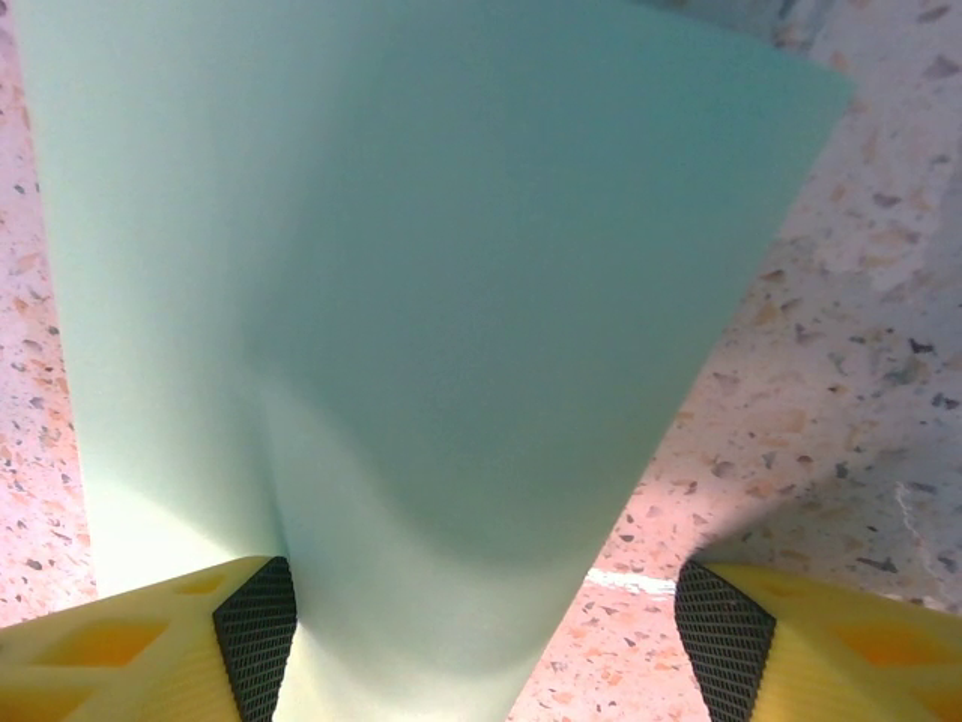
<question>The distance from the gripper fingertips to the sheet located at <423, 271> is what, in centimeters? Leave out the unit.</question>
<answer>5.1</answer>
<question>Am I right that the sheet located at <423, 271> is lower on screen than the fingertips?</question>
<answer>no</answer>
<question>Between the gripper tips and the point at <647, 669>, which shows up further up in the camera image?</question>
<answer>the gripper tips</answer>
